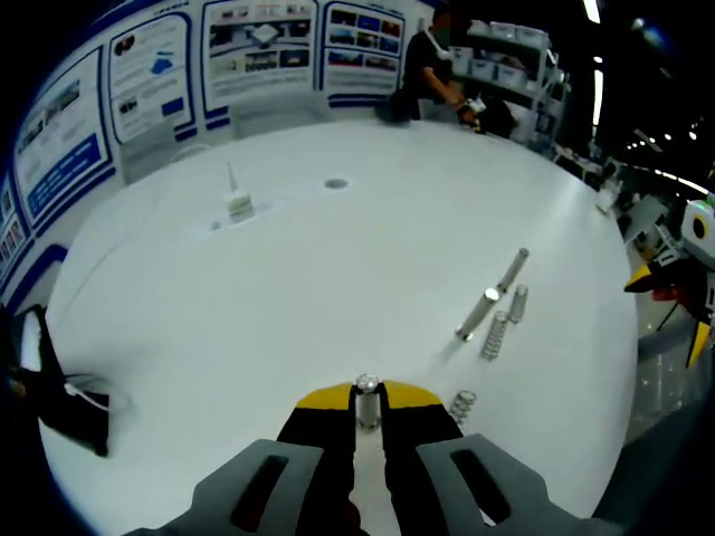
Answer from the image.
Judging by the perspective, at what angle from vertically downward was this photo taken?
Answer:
46 degrees
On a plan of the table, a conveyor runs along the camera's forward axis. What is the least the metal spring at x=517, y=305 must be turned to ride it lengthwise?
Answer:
37 degrees
